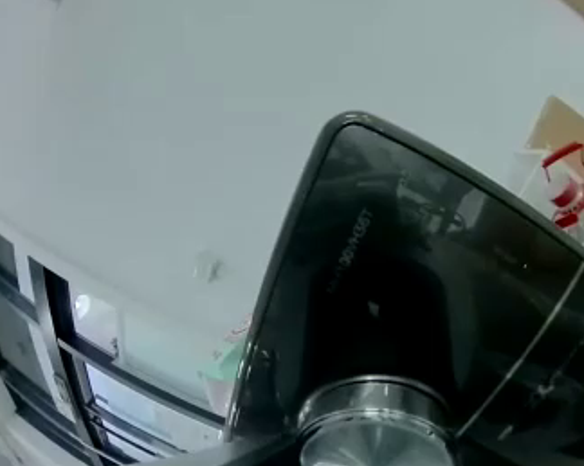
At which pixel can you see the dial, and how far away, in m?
(374, 461), 0.065 m

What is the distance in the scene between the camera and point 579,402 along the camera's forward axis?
5.3 cm

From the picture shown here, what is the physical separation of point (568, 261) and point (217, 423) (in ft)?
7.205

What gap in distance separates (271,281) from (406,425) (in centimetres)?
6.6

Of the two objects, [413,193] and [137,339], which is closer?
[413,193]

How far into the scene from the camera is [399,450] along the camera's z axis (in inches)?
2.44

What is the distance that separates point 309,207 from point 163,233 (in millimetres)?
1052

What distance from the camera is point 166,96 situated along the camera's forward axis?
0.886m

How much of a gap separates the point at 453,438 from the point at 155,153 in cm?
107.7

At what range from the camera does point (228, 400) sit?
0.997 feet

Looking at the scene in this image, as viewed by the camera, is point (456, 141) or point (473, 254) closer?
point (473, 254)

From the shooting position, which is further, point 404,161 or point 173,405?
point 173,405

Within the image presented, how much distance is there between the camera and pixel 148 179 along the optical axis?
97.8cm

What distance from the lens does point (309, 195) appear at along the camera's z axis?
0.081 metres

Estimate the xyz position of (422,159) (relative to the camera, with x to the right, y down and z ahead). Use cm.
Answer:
(3.4, -2.2, 6.9)

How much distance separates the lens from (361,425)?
66mm

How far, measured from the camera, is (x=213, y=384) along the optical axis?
0.300 m

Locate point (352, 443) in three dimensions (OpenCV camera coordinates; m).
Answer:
(0.016, 0.066, 0.067)
